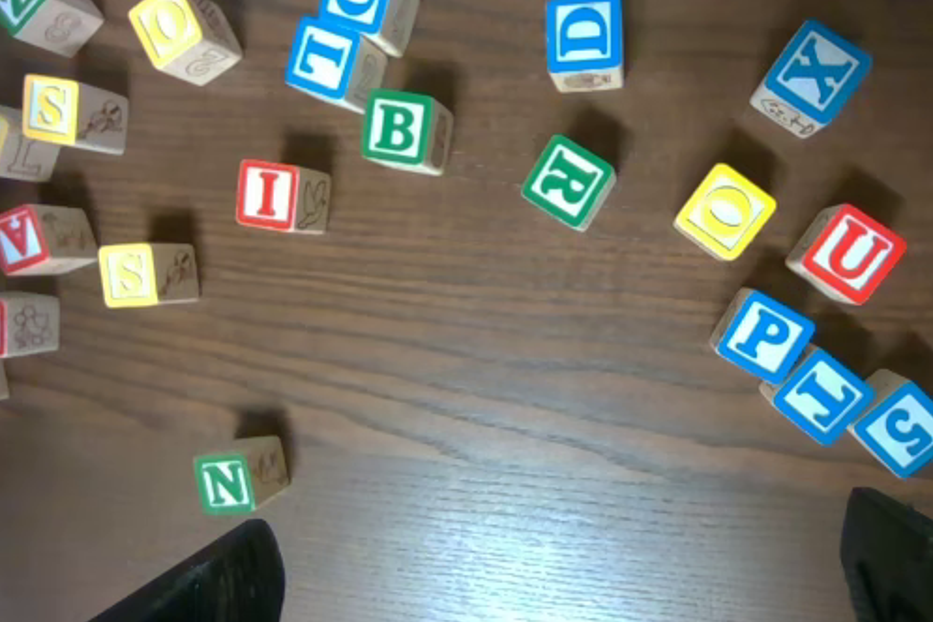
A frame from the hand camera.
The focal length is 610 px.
closer to the fingertips — the green block at (570,182) or the green cube at (407,118)?
green block
Which direction, right or left, would a robot push the yellow block at (727,210) to get it to the green block at (570,182)?
left
Is the gripper's fingertip position past the yellow block at (727,210) after moving 14 in forward?
Yes.
